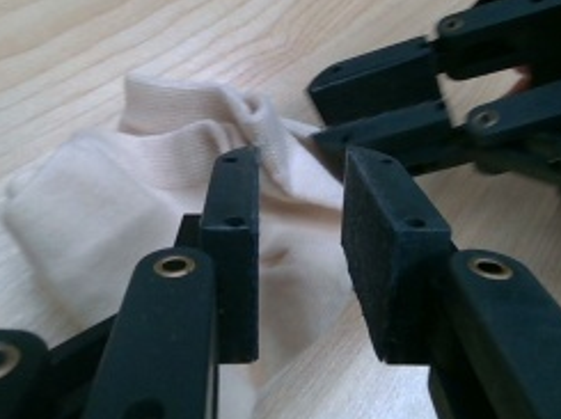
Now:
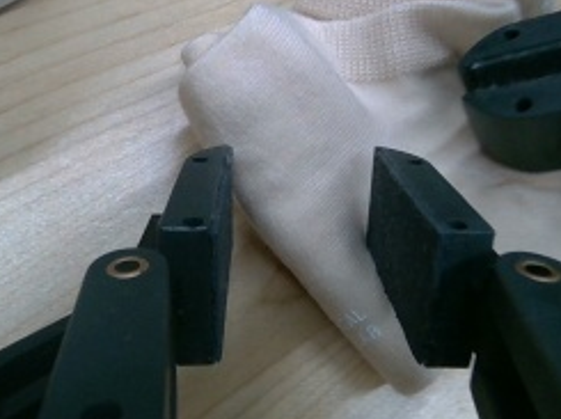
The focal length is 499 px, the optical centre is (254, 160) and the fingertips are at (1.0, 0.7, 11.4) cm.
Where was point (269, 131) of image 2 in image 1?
[86, 250]
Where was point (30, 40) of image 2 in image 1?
out of view
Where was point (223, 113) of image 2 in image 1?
[43, 238]
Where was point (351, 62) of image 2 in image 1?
[162, 173]
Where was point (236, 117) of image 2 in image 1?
[54, 242]
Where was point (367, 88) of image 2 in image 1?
[176, 194]
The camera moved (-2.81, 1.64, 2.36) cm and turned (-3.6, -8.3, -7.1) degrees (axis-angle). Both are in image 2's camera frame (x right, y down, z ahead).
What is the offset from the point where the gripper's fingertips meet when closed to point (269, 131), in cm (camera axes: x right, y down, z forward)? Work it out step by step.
Same point in image 1: (86, 250)
Lens distortion: small
Corrected for the turn = (86, 250) rotated by (3.6, 8.3, 7.1) degrees = (157, 199)
Parallax in x = 157 - 269 = -112 px
Pixels from centre = 157 - 254 = -97 px
Depth = (focal length * move right - pixels from centre * move ahead) / parallax = (499 * (-2.81) - (-97) * 2.36) / (-112) = (-1402.19 - (-228.92)) / (-112) = -1173.27 / (-112) = 10.5 cm
Right of the camera = (x - centre x) * depth / focal length = (269 - 254) * 10.5 / 499 = 0.3 cm
Down from the camera = (y - centre y) * depth / focal length = (131 - 160) * 10.5 / 499 = -0.6 cm
Offset = (right, down, depth) - fingertips = (0.3, -0.6, 10.5) - (1.0, 0.7, 11.4) = (-0.7, -1.3, -0.9) cm
Between the fingers? maybe
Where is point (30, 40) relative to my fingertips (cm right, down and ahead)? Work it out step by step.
Same point in image 1: out of view, so can't triangulate
Estimated depth: about 13.3 cm
Right of the camera = (x - centre x) * depth / focal length = (30 - 254) * 13.3 / 499 = -6.0 cm
Down from the camera = (y - centre y) * depth / focal length = (40 - 160) * 13.3 / 499 = -3.2 cm
Offset = (right, down, depth) - fingertips = (-6.0, -3.2, 13.3) - (1.0, 0.7, 11.4) = (-7.0, -3.9, 1.9) cm
Between the fingers? no
